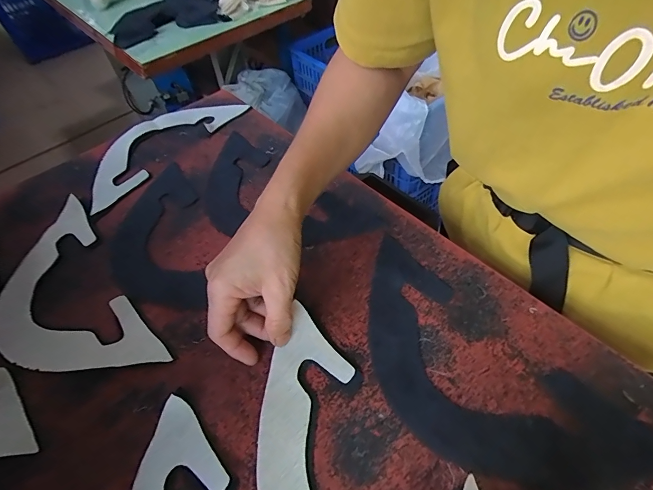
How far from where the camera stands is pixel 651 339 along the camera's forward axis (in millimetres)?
321

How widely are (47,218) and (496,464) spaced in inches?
20.41

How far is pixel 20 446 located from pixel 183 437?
0.419 ft

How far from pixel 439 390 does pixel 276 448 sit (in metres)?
0.13

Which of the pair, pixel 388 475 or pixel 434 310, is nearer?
pixel 388 475

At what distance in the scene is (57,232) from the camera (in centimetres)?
41.7

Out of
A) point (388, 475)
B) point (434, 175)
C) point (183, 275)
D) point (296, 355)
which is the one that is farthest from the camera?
point (434, 175)

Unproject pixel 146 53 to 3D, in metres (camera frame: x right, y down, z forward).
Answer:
(-0.445, -0.472, 0.899)

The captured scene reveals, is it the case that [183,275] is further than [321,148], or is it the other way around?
[183,275]

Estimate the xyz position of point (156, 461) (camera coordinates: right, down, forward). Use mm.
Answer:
(-122, 156, 262)

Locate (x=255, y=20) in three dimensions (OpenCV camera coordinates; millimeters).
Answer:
(-192, -607, 985)

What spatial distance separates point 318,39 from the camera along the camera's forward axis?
1.23m

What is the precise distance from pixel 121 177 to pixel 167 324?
24.1 cm

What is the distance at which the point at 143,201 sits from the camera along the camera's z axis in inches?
17.46

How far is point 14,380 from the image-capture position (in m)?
0.31

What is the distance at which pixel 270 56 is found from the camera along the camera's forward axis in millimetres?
1423

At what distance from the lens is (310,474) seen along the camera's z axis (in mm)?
256

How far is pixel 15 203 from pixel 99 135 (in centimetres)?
157.1

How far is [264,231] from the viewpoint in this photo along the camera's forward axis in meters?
0.28

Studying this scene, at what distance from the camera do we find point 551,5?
17.1 cm

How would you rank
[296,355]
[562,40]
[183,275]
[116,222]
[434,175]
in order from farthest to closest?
[434,175]
[116,222]
[183,275]
[296,355]
[562,40]

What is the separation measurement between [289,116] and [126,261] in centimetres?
91.0

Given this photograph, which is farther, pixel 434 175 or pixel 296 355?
pixel 434 175
